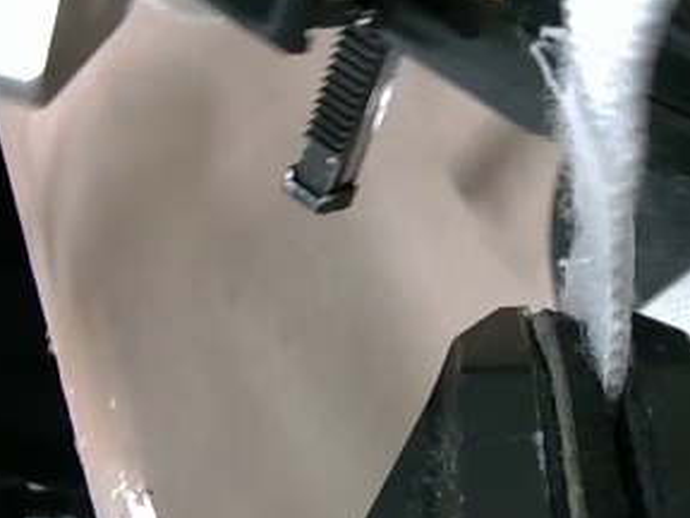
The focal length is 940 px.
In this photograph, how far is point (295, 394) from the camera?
243 millimetres

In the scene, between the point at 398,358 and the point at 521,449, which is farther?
the point at 398,358

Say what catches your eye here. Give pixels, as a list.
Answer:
- strap (638,70)

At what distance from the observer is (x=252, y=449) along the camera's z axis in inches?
9.92

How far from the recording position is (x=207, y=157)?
28.8 centimetres

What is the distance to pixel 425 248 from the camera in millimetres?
216

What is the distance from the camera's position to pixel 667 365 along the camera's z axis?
0.235 ft

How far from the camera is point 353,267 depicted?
233 millimetres

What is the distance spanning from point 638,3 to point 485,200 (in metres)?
0.138

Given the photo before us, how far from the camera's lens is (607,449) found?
0.067 meters

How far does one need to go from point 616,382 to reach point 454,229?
14.0 centimetres

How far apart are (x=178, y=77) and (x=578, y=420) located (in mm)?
258

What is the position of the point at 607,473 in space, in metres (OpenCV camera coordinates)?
(0.019, 0.015, 0.065)

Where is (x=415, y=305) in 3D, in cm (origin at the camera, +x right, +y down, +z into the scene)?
(1.7, 1.1, 21.7)

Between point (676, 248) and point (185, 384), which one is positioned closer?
point (676, 248)

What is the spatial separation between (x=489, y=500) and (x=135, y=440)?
243mm

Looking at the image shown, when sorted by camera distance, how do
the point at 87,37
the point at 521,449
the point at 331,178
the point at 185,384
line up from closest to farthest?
the point at 521,449 < the point at 87,37 < the point at 331,178 < the point at 185,384

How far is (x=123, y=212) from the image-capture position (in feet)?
1.046
